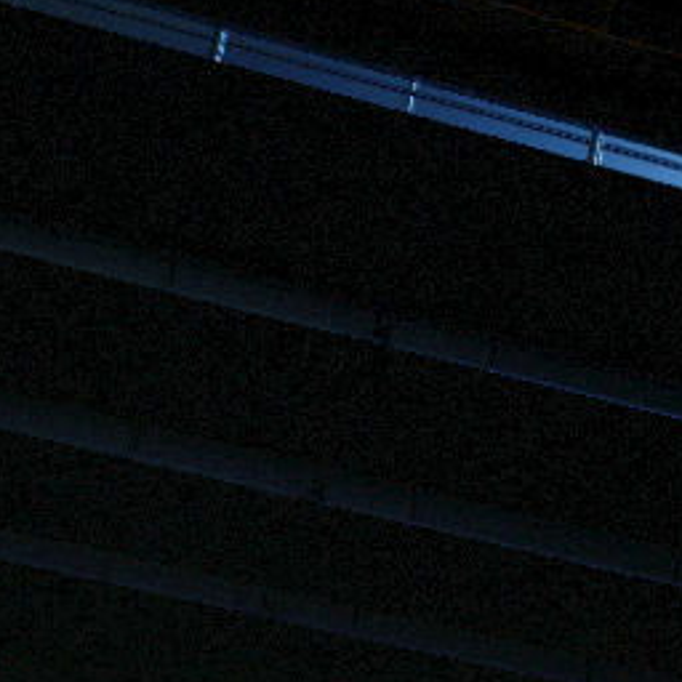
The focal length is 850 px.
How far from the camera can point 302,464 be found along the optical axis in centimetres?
452

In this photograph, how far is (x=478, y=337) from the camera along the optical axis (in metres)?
4.18

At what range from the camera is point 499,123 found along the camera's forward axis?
11.9ft

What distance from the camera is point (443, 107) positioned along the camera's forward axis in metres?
3.60
